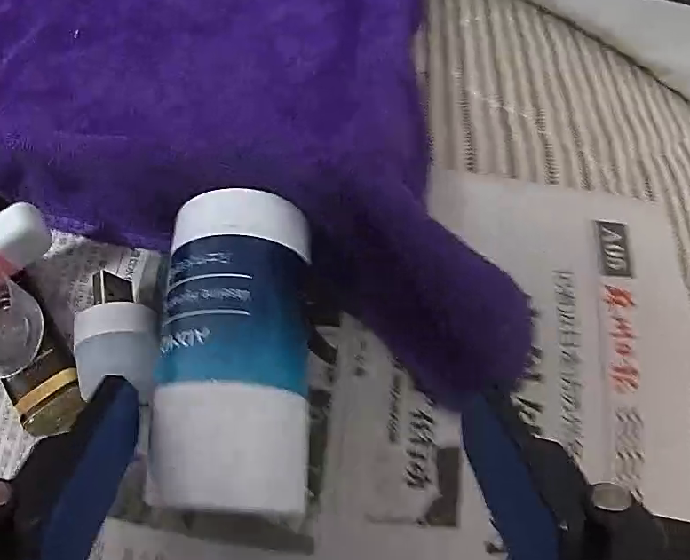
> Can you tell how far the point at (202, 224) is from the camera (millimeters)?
126
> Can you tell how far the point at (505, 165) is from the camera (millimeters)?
190
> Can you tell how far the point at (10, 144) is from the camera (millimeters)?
127
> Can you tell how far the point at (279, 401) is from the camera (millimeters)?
111
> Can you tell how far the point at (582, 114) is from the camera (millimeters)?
212
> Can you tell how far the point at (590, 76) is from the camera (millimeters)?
228
